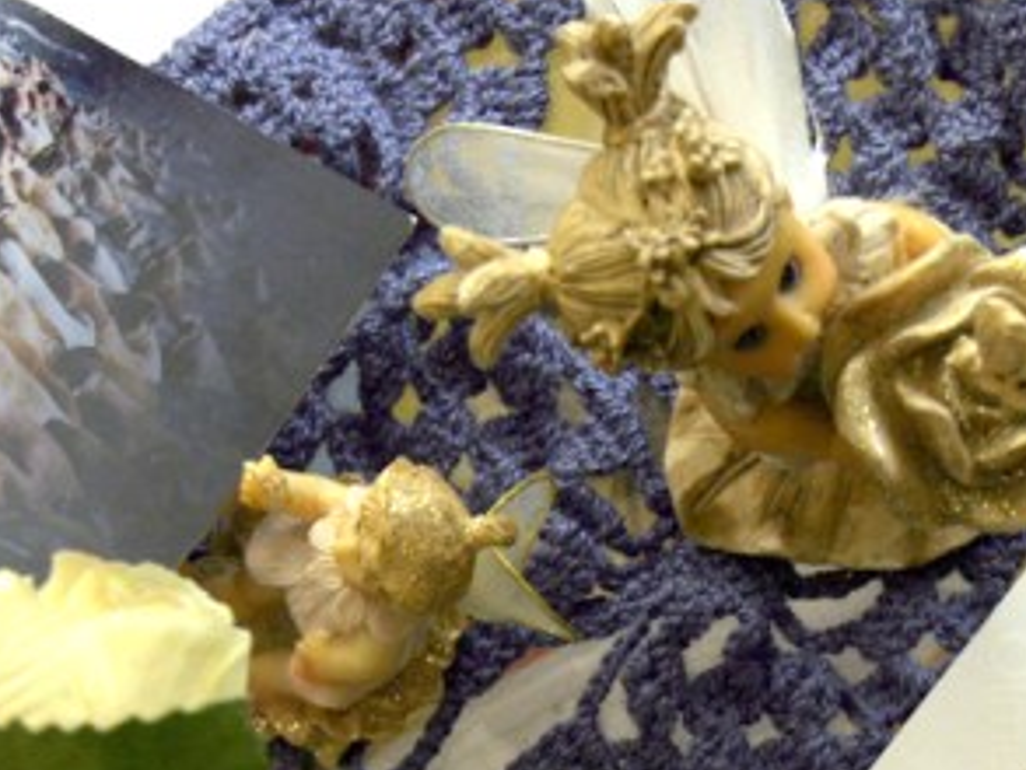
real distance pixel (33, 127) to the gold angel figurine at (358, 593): 0.082m
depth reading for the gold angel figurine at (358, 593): 0.441m
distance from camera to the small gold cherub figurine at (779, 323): 0.409m
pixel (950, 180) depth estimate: 0.458m
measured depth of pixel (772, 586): 0.455m
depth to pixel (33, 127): 0.463m
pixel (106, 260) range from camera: 0.460m
